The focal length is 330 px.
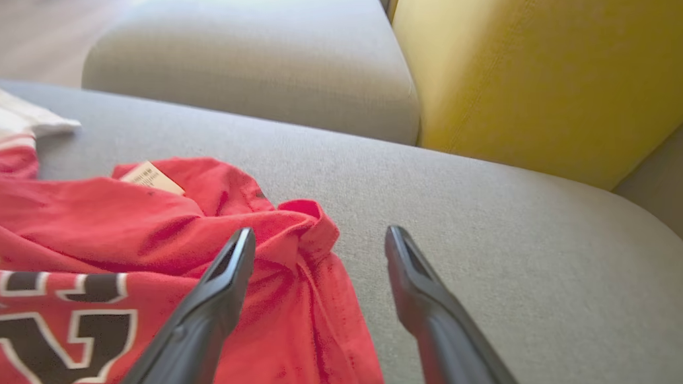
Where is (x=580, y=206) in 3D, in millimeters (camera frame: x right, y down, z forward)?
(252, 16, 365)

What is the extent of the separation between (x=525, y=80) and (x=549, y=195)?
147mm

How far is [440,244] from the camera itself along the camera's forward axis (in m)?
0.26

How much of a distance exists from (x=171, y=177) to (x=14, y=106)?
0.20 metres

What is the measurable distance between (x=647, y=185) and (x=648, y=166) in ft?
0.08

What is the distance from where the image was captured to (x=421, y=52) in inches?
25.32

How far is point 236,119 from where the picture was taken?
0.33m

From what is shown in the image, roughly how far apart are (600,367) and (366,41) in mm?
566

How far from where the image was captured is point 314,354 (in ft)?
0.53

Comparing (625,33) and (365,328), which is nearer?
(365,328)

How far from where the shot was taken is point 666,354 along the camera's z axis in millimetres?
243

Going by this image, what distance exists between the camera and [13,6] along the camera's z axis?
3.758 ft

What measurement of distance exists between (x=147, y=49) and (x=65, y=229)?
1.383 ft

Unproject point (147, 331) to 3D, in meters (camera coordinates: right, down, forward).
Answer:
(-0.091, 0.066, 0.147)

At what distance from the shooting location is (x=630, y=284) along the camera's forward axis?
0.943ft

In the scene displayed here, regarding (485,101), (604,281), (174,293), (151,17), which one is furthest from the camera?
(151,17)

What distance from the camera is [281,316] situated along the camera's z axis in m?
0.17

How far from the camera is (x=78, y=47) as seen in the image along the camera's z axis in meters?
1.02

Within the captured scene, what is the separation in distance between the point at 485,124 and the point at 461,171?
0.494ft

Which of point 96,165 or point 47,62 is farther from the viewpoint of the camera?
point 47,62

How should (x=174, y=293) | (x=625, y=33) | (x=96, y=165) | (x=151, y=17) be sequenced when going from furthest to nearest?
(x=151, y=17), (x=625, y=33), (x=96, y=165), (x=174, y=293)

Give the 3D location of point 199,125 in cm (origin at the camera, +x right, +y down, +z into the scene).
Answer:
(-13.7, -6.5, 30.5)
